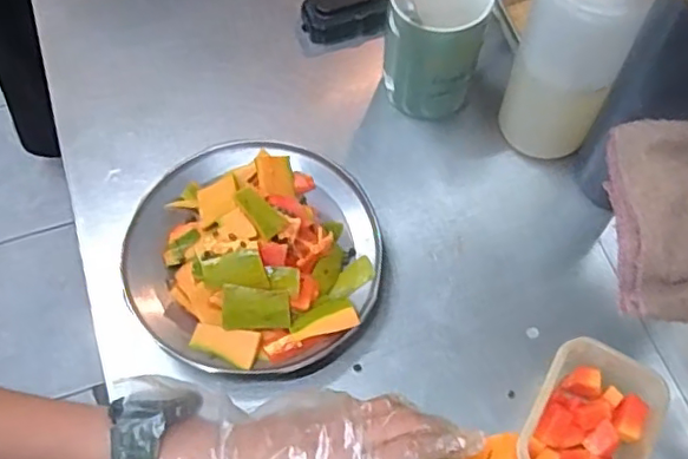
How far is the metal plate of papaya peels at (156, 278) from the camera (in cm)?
52.6
